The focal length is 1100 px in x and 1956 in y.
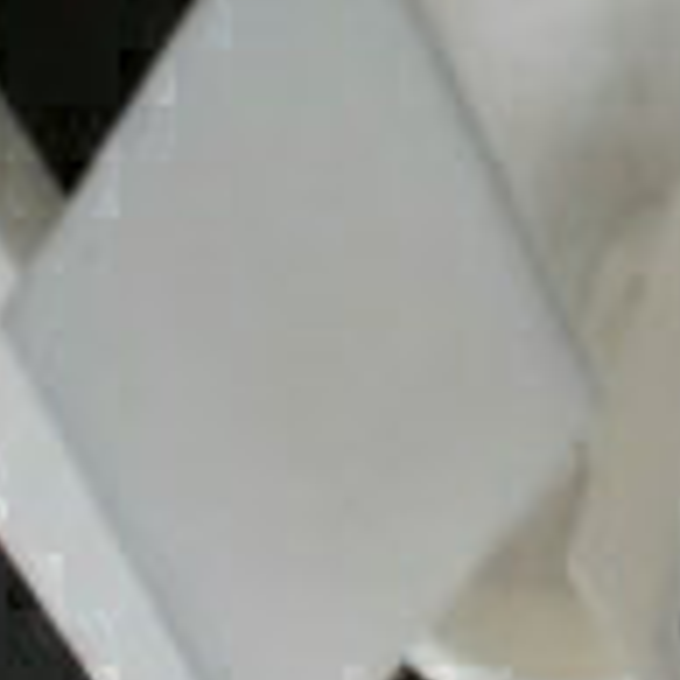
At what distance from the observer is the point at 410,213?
0.286 feet

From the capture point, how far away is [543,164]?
180mm

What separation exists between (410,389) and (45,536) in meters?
0.086

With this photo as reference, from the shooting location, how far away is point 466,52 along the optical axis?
0.176 metres

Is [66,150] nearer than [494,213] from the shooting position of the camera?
No

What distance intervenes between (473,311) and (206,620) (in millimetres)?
26

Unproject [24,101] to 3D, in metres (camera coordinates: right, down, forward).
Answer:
(-0.052, -0.022, 0.178)

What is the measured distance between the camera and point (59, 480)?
15.8 cm

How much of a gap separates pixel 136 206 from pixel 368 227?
18 millimetres

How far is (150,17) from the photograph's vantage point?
0.177m

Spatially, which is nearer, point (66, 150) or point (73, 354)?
point (73, 354)

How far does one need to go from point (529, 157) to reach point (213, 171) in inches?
4.05

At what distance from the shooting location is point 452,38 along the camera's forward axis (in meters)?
0.175

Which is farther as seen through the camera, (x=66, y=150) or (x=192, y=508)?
(x=66, y=150)

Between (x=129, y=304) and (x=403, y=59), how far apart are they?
0.079 feet

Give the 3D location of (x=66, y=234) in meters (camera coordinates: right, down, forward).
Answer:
(-0.022, -0.005, 0.086)

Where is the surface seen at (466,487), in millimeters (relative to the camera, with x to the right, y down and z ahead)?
(10, 7, 92)

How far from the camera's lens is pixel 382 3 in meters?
0.084

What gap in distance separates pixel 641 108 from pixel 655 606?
49 mm

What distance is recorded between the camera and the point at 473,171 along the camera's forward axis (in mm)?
87

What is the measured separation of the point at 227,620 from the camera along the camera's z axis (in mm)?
93
